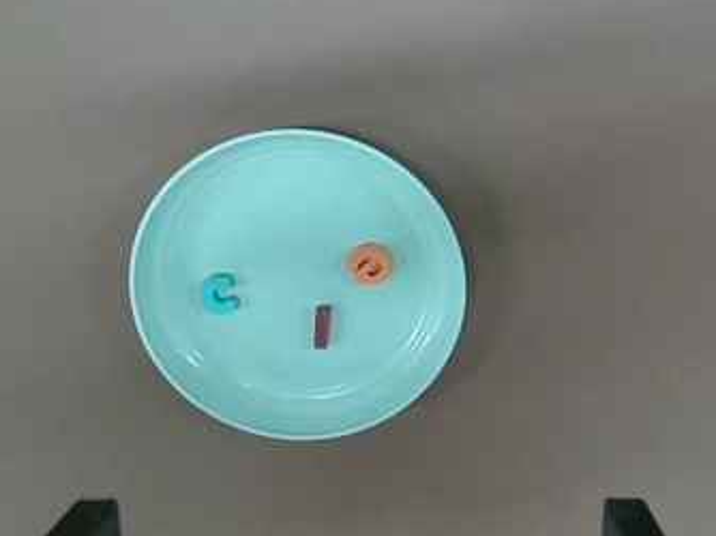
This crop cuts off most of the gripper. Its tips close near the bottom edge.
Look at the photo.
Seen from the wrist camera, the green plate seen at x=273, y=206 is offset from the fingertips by 8 cm to the left.
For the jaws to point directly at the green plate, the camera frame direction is up.
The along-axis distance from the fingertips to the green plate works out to 34 cm.
